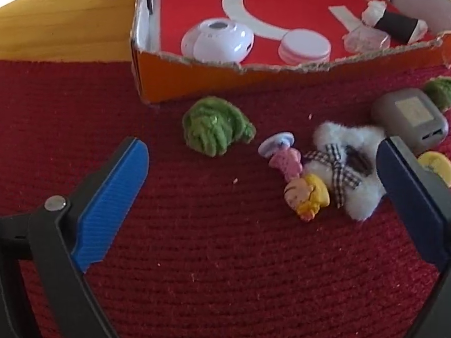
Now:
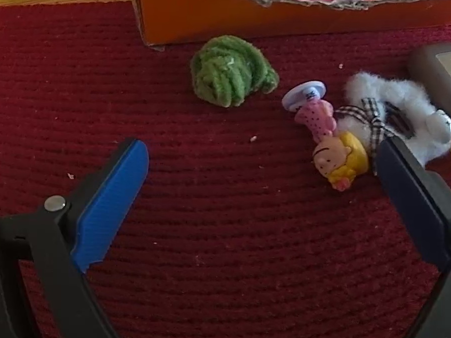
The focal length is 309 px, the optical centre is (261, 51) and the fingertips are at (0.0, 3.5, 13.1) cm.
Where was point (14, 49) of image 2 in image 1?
[27, 102]
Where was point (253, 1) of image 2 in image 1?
[231, 70]
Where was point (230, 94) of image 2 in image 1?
[215, 145]
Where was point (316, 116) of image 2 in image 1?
[286, 162]
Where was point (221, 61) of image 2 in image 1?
[206, 120]
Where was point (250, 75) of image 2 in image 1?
[231, 129]
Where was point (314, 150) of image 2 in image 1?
[284, 188]
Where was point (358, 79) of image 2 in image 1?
[323, 128]
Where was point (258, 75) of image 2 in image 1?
[238, 129]
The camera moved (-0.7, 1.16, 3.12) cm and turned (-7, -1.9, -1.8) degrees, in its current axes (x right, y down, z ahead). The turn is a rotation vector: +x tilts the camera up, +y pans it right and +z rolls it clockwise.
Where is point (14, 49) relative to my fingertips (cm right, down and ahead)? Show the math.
Same point in image 1: (27, 102)
Lens distortion: large, but it has little effect on this depth
Without the rotation = (27, 102) rotated by (7, 1.9, 1.8) degrees = (44, 56)
Parallax in x = 44 - 14 = 30 px
Pixels from centre = 44 - 261 = -217 px
Depth = (focal length · move right - pixels from centre · move ahead) / parallax = (309 · (-0.7) - (-217) · 3.12) / 30 = (-216.3 - (-677.04)) / 30 = 460.74 / 30 = 15.4 cm
Right of the camera ≈ -16.2 cm
Down from the camera ≈ -0.2 cm
From the fingertips = (right, down, depth) - fingertips = (-16.2, -0.2, 15.4) - (0.0, 3.5, 13.1) = (-16.2, -3.7, 2.3) cm
Would closing now pinch that exact spot? no
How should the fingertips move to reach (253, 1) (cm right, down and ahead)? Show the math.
Same point in image 1: (231, 70)
Lens distortion: small
Without the rotation = (231, 70) rotated by (7, 1.9, 1.8) degrees = (241, 31)
Parallax in y = 31 - 1 = 30 px
Pixels from centre = 31 - 51 = -20 px
Depth = (focal length · move down - pixels from centre · move ahead) / parallax = (309 · 1.16 - (-20) · 3.12) / 30 = (358.44 - (-62.4)) / 30 = 420.84 / 30 = 14.0 cm
Right of the camera = (x - centre x) · depth / focal length = (253 - 261) · 14.0 / 309 = -0.4 cm
Down from the camera = (y - centre y) · depth / focal length = (1 - 51) · 14.0 / 309 = -2.3 cm
From the fingertips = (right, down, depth) - fingertips = (-0.4, -2.3, 14.0) - (0.0, 3.5, 13.1) = (-0.4, -5.8, 0.9) cm
Would closing now pinch that exact spot? no
